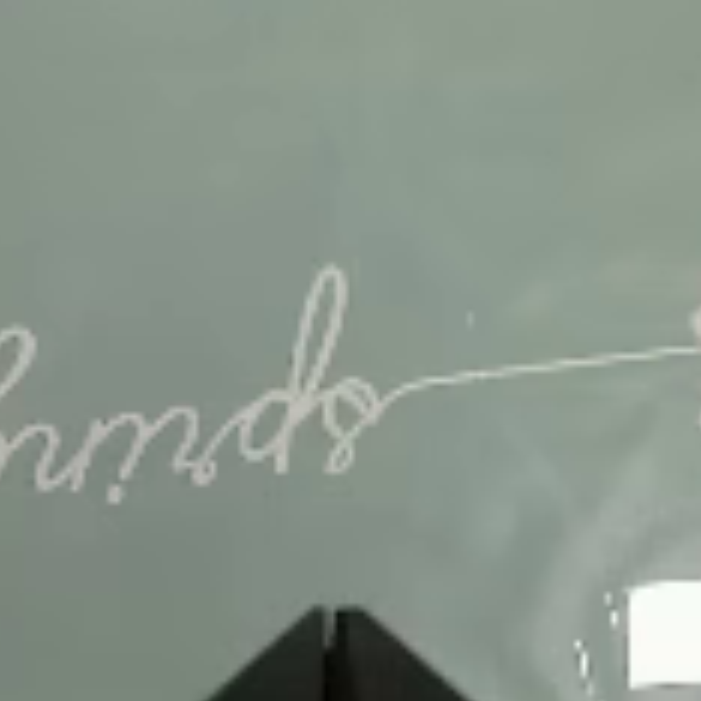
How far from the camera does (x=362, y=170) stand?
281 mm

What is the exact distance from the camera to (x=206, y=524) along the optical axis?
31.0 centimetres

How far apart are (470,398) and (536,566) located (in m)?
0.04

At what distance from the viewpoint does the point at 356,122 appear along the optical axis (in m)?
0.28

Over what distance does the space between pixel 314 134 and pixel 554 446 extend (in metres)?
0.09

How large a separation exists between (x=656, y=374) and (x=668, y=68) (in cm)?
6.5

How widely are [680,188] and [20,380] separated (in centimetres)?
14.5

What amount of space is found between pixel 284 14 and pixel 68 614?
146 millimetres

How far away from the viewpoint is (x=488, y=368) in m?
0.30

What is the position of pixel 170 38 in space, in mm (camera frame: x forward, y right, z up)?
(271, -35, 61)

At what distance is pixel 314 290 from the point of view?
0.29m

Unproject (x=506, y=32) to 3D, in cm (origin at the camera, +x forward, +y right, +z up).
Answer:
(27.1, 3.0, 6.2)

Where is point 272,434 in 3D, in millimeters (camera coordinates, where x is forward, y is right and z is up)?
(302, -17, -19)

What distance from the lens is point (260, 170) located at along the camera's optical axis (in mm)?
280

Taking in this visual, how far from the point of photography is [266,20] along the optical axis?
27.0cm

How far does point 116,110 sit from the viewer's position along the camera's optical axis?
0.28 m

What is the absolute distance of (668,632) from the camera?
321mm

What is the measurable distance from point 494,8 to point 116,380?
11.1 centimetres
